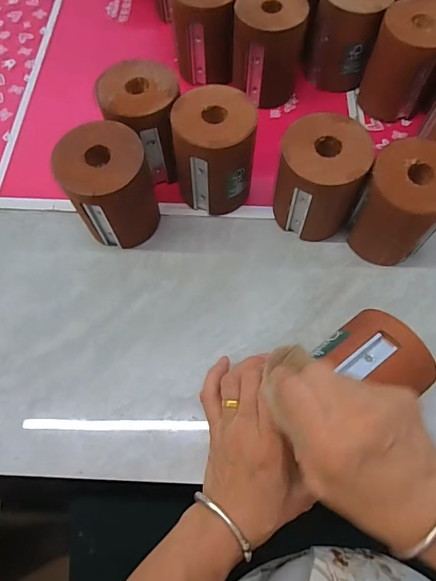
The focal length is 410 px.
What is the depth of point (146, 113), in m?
0.386
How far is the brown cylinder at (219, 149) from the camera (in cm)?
41.2
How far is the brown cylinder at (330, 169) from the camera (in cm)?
39.5
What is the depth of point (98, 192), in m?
0.358
